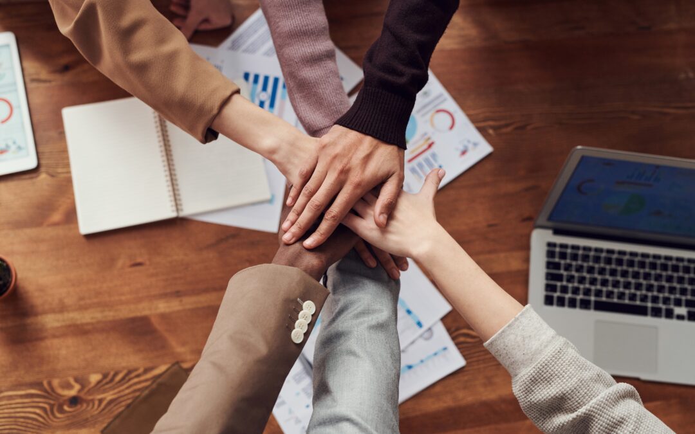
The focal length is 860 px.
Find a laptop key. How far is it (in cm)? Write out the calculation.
Pixel: (620, 307)
Opposite edges: (593, 304), (647, 311)
Span in the image = sqrt((647 - 593)^2 + (311 - 304)^2) = 54 px
True span: about 8.4 cm
Distance from the camera = focal length * true span / span in the image = 860 * 8.4 / 54 = 133.8 cm
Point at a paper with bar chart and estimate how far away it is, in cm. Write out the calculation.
Pixel: (266, 48)
Opposite edges: (229, 35), (361, 74)
Span in the image = sqrt((361 - 229)^2 + (74 - 35)^2) = 138 px
True span: about 22.8 cm
Distance from the camera = focal length * true span / span in the image = 860 * 22.8 / 138 = 142.1 cm
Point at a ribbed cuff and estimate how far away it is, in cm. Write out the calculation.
Pixel: (379, 115)
Opposite edges: (348, 110), (407, 121)
Span in the image = sqrt((407 - 348)^2 + (121 - 110)^2) = 60 px
True span: about 8.6 cm
Distance from the camera = focal length * true span / span in the image = 860 * 8.6 / 60 = 123.3 cm
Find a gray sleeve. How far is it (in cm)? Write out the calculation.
Pixel: (356, 352)
Opposite edges: (352, 431), (356, 254)
Span in the image = sqrt((356 - 352)^2 + (431 - 254)^2) = 177 px
True span: about 23.6 cm
Distance from the camera = focal length * true span / span in the image = 860 * 23.6 / 177 = 114.7 cm
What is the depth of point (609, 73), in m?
1.44
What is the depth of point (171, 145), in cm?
138.8
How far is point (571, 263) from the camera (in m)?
1.34
